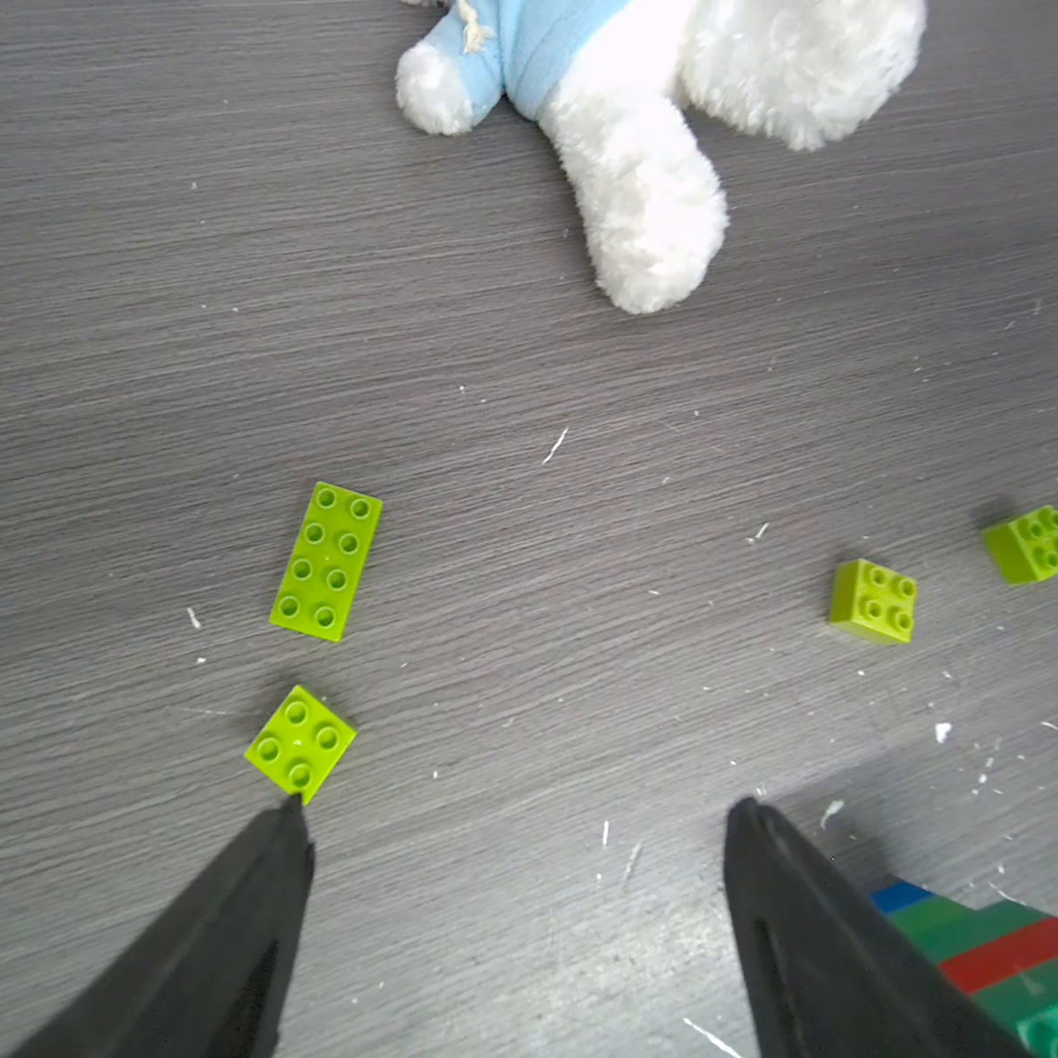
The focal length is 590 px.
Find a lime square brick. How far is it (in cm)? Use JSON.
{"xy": [299, 743], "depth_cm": 23.8}
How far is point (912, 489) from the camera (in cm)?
33.5
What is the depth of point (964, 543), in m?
0.331
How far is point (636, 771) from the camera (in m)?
0.273
